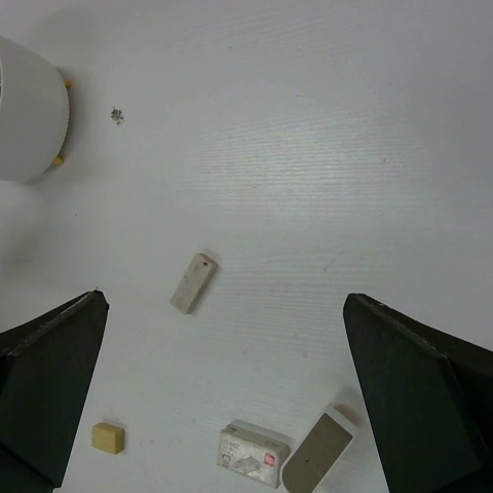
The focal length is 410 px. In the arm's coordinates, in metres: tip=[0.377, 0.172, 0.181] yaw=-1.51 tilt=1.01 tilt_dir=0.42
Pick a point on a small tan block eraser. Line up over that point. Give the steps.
Small tan block eraser: at (108, 437)
Going straight down, the gripper lands at: (341, 284)
Offset right in the picture ≈ -0.229 m
Offset up in the picture ≈ -0.155 m
Picture right, in the arm's axes = (cos(yaw), sin(yaw)) = (cos(-1.51), sin(-1.51)) = (0.061, -0.998)
Picture up, in the arm's axes = (-sin(yaw), cos(yaw)) = (0.998, 0.061)
Move = offset right * picture right + offset up * picture up = -0.229 * (0.061, -0.998) + (-0.155) * (0.998, 0.061) = (-0.169, 0.219) m
Target = tip + move = (0.377, 0.172) + (-0.169, 0.219) = (0.208, 0.391) m
Length of the move = sqrt((-0.169)^2 + 0.219^2) = 0.277 m
Already lined up (within 0.02 m)? 0.277 >= 0.02, so no
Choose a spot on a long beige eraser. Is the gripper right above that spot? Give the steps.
Long beige eraser: at (201, 269)
Going straight down, the gripper lands at: (341, 284)
Offset right in the picture ≈ -0.118 m
Offset up in the picture ≈ 0.011 m
Picture right, in the arm's axes = (cos(yaw), sin(yaw)) = (cos(-1.51), sin(-1.51)) = (0.061, -0.998)
Picture up, in the arm's axes = (-sin(yaw), cos(yaw)) = (0.998, 0.061)
Move = offset right * picture right + offset up * picture up = -0.118 * (0.061, -0.998) + 0.011 * (0.998, 0.061) = (0.004, 0.118) m
Target = tip + move = (0.377, 0.172) + (0.004, 0.118) = (0.381, 0.290) m
Length of the move = sqrt(0.004^2 + 0.118^2) = 0.118 m
Lined up (within 0.02 m)? 0.118 >= 0.02, so no
